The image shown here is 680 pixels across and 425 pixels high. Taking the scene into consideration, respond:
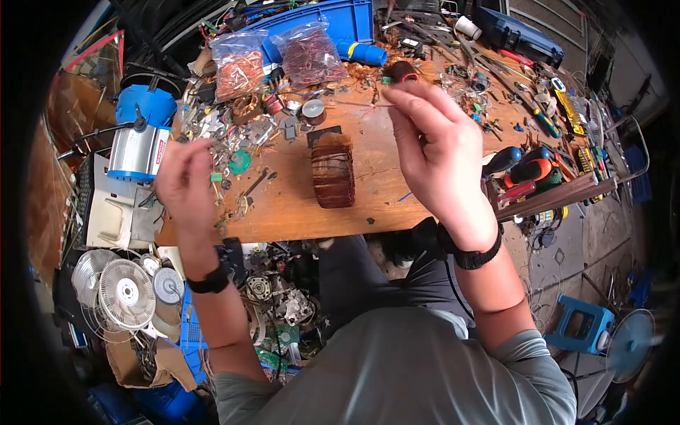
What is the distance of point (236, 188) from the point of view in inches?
19.06

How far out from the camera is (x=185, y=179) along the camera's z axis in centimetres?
17.8

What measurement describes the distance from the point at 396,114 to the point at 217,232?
20.02 inches

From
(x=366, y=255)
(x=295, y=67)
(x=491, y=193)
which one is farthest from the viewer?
(x=366, y=255)

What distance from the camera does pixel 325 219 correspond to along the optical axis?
1.496 feet

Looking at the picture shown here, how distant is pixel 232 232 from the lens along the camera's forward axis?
18.45 inches

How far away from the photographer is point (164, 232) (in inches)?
19.18

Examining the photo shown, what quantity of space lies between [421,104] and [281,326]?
78.5 cm

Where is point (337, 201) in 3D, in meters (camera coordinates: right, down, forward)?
(-0.032, -0.017, 0.370)

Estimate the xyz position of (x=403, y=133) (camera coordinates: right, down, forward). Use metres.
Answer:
(0.041, -0.068, 0.176)

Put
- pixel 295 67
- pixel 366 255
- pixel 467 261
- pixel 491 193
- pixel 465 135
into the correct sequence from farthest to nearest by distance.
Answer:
pixel 366 255, pixel 295 67, pixel 491 193, pixel 467 261, pixel 465 135

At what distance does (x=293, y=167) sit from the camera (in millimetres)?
480

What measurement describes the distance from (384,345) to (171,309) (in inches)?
39.49

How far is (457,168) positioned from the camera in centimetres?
14.9

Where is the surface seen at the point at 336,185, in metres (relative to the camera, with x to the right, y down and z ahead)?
(-0.032, -0.041, 0.348)

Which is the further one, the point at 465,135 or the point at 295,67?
the point at 295,67

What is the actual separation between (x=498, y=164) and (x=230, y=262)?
45.5cm

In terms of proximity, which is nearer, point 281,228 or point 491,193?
point 491,193

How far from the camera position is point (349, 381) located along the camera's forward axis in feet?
0.693

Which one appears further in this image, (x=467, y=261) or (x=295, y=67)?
(x=295, y=67)

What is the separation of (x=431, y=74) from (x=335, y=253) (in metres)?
0.605

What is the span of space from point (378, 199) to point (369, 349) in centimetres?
29.2

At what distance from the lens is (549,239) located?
1.110m
